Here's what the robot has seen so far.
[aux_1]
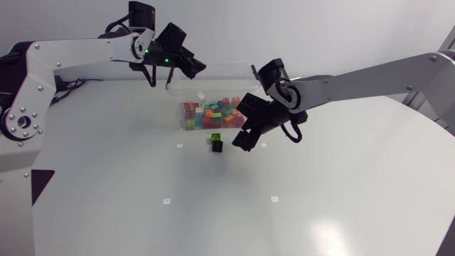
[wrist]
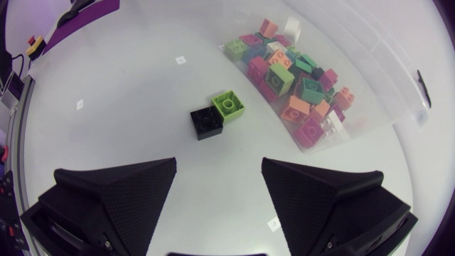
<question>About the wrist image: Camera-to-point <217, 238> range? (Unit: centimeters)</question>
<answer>14.8 centimetres</answer>
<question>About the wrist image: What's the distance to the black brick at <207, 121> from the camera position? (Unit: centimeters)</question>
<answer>19.1 centimetres</answer>
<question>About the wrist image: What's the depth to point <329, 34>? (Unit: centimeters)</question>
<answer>9.0 centimetres</answer>
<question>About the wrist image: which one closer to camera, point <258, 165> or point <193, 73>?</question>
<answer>Point <258, 165></answer>
